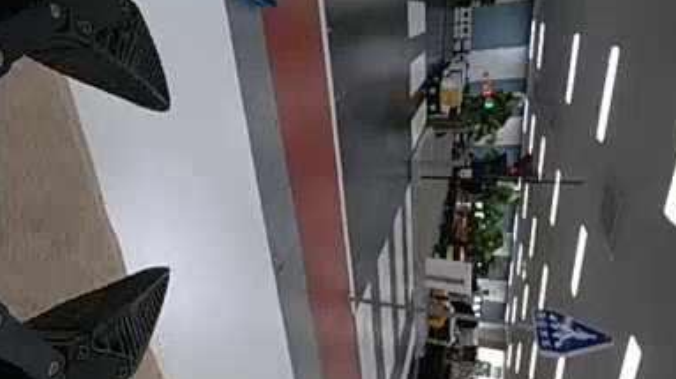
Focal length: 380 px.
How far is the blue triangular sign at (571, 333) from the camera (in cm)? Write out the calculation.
Actual size ≈ 47.0 cm
Opposite edges: (535, 333), (602, 333)
Size in pixels = 602 − 535 = 67 px
Distance from the camera = focal length × actual size / size in pixels = 380 × 47.0 / 67 = 266.6 cm
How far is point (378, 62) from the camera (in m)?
4.40
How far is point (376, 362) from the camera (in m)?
4.79
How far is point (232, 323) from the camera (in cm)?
45.9
